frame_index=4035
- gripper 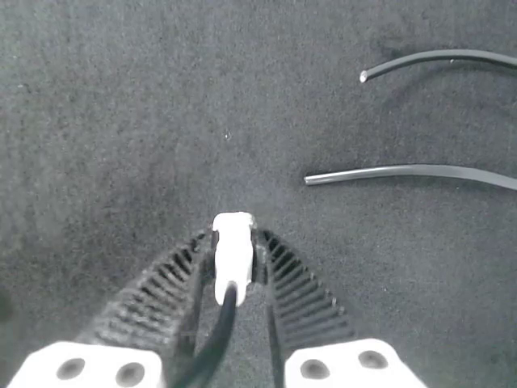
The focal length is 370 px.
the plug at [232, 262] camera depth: 115 mm
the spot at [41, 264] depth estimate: 189 mm
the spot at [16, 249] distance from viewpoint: 189 mm
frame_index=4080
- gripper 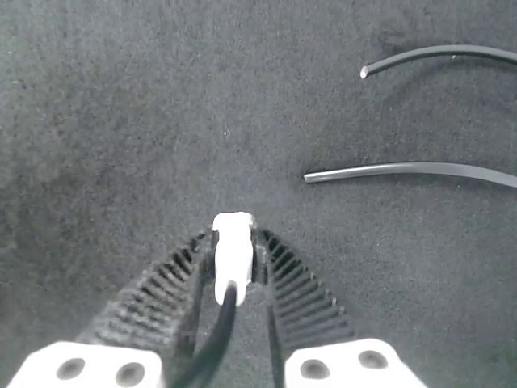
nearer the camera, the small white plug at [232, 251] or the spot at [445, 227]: the small white plug at [232, 251]
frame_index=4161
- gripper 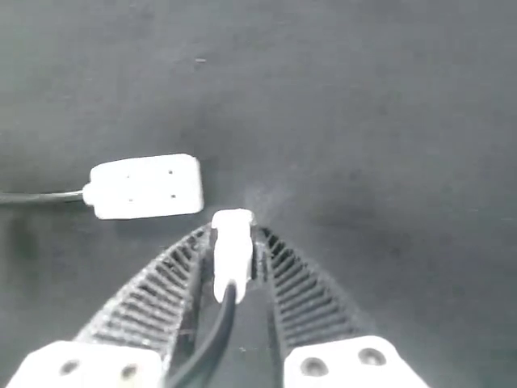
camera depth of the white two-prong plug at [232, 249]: 117 mm
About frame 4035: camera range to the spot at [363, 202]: 175 mm
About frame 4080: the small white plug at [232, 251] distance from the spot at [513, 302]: 148 mm
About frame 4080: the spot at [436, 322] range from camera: 179 mm
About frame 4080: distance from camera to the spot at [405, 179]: 170 mm
